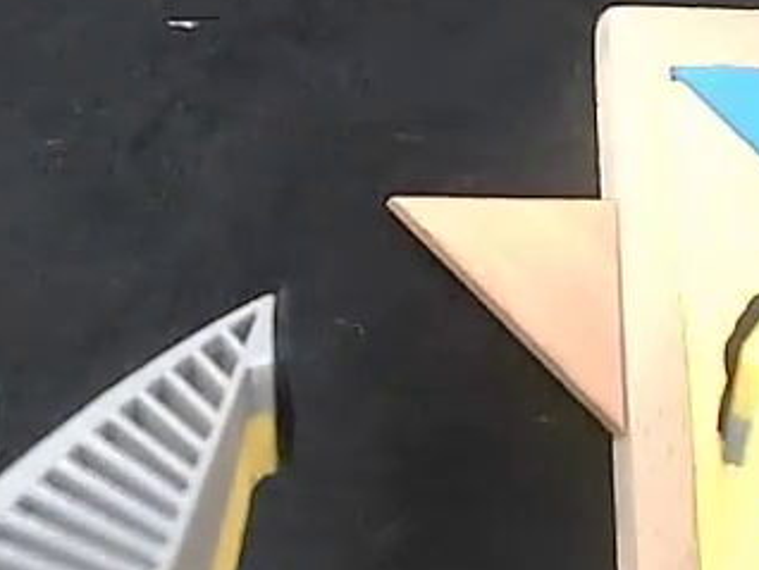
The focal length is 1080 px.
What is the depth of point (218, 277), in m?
0.166
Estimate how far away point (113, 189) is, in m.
0.166
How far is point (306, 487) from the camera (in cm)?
16.1
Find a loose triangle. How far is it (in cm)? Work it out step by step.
Pixel: (542, 280)
Edge pixels: (501, 321), (612, 210)
Size in pixels = √((612 − 501)² + (321 − 210)²) = 157 px
Real size ≈ 2.5 cm
Depth = focal length × real size / size in pixels = 1080 × 2.5 / 157 = 17.2 cm
